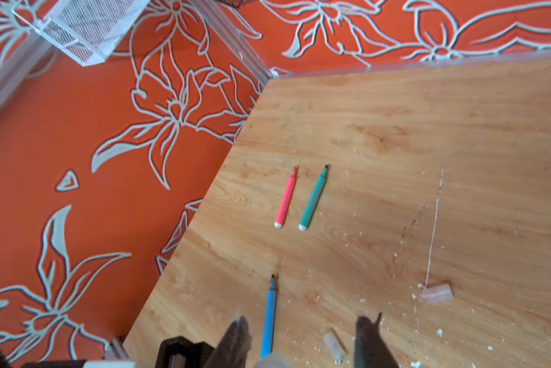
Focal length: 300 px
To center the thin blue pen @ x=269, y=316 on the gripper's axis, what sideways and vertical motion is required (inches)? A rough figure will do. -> Left 2 in and down 13 in.
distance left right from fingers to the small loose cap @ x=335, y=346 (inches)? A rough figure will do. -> Right 2 in.
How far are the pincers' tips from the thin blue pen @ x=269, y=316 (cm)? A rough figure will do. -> 43 cm.
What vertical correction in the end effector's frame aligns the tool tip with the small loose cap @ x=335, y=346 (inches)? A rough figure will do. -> Down 12 in.
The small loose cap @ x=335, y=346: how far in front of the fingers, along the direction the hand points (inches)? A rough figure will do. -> 8 in.
